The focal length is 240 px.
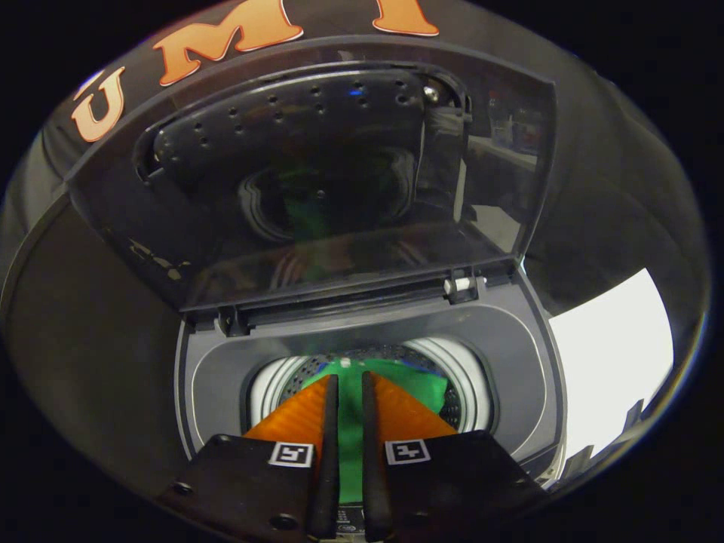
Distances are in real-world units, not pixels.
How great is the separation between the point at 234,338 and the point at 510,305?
0.296 meters

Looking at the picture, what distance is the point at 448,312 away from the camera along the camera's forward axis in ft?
0.732

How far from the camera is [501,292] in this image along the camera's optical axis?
9.41 inches

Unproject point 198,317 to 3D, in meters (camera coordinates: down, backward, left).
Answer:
(0.064, -0.244, 0.199)

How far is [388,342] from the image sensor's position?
24.4 centimetres

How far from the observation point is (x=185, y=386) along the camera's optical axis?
0.194 m

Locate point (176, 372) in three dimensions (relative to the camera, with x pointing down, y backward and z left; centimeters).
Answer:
(13.9, -20.0, 22.0)

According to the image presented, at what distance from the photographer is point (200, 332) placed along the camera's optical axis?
24.7 cm

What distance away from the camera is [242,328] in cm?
23.0

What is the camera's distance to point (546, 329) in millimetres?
191

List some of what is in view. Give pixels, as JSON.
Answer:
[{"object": "white-rimmed drum", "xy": [467, 388]}, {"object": "black booth cloth", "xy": [34, 201]}, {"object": "green garment", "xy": [422, 388]}, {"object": "top-loading washing machine", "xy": [525, 355]}]

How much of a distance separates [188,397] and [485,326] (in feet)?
1.123

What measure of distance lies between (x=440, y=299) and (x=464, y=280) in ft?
0.117

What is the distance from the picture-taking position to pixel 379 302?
24.2cm
